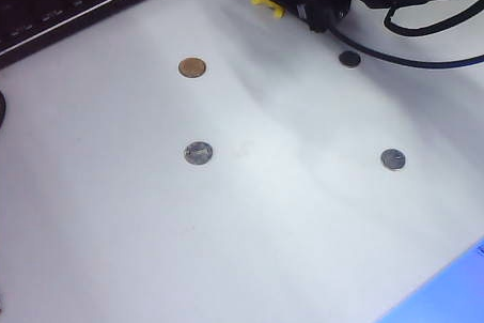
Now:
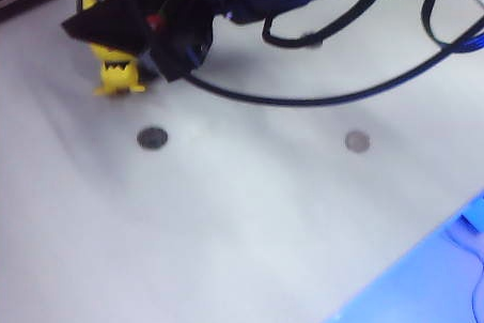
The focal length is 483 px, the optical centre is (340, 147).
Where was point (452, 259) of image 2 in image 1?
[481, 270]
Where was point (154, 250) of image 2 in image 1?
[200, 261]
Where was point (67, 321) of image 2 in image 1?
out of view
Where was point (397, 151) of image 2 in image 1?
[432, 170]
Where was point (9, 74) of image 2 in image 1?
[69, 89]
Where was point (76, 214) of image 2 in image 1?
[130, 224]
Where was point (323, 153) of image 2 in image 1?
[360, 171]
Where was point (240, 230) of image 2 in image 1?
[281, 244]
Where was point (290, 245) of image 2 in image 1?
[327, 260]
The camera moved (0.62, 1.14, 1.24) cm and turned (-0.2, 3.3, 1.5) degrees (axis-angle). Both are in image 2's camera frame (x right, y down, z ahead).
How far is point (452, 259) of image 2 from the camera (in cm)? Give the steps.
Same point in image 1: (481, 270)
Lens distortion: small
With the camera's turn undone = (481, 270) rotated by (0.2, -3.3, -1.5) degrees = (454, 263)
Shift in y = 263 - 259 = 4 px, too small to triangulate
Estimated depth ~ 109.5 cm
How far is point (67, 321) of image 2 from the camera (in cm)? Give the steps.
Same point in image 1: out of view, so can't triangulate
Estimated depth ~ 25.4 cm
